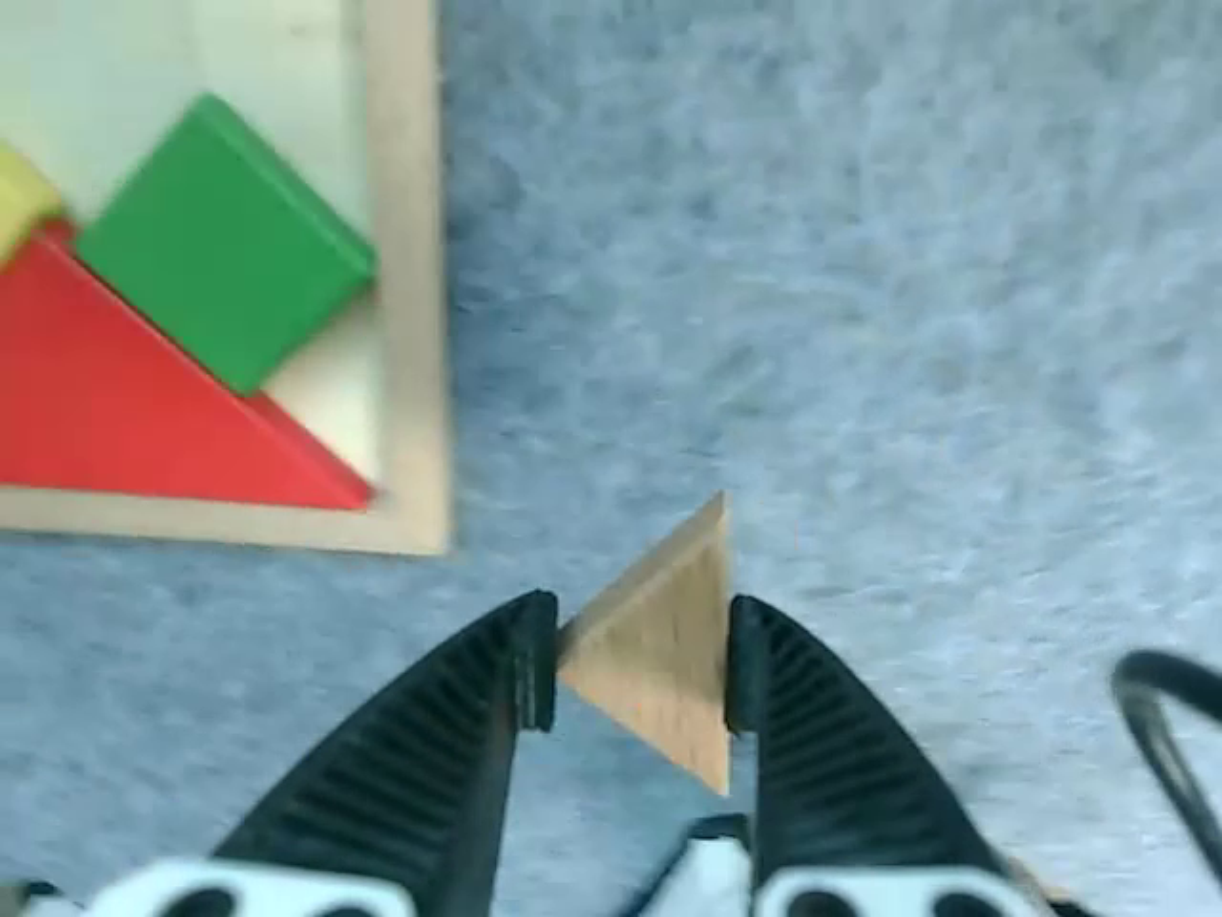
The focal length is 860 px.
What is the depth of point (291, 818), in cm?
8.3
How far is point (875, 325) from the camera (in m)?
0.156
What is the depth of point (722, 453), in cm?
16.8
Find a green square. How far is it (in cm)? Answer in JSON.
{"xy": [214, 239], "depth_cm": 13.6}
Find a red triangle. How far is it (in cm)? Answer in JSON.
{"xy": [107, 409], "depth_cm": 15.2}
